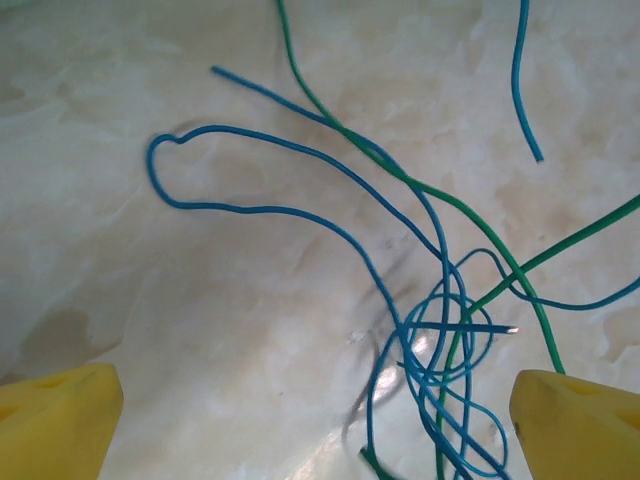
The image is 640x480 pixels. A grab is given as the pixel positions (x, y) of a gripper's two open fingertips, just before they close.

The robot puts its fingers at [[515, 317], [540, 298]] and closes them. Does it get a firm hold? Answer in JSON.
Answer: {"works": true}

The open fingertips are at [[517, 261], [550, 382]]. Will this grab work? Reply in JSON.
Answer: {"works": false, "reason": "blocked"}

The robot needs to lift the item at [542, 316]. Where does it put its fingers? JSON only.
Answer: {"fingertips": [[510, 342], [557, 300]]}

